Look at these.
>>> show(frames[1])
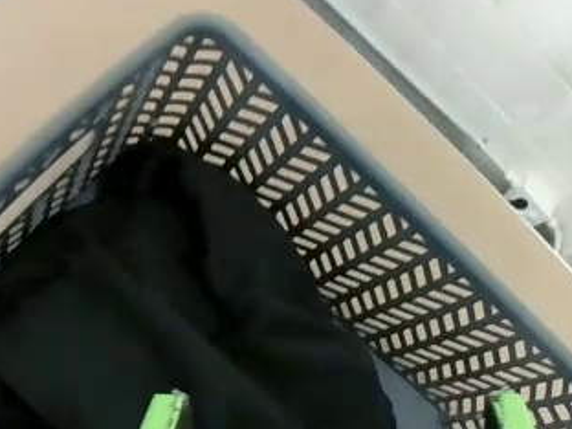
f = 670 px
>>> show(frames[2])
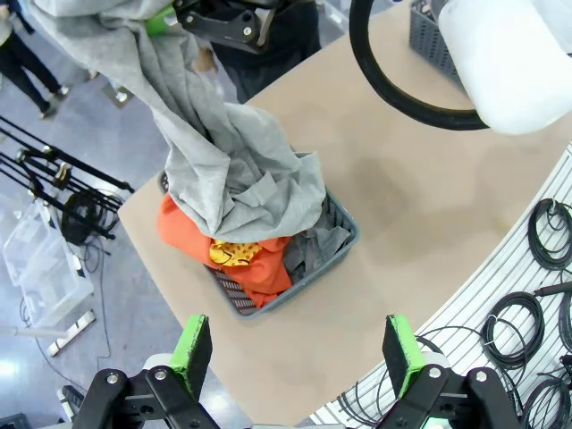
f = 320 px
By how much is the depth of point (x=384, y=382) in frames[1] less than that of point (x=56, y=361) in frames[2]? 111.1 cm
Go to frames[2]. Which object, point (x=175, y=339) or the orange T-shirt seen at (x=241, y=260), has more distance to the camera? point (x=175, y=339)
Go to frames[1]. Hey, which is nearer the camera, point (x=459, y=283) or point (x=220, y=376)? point (x=220, y=376)
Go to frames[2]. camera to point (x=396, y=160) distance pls about 61.3 cm
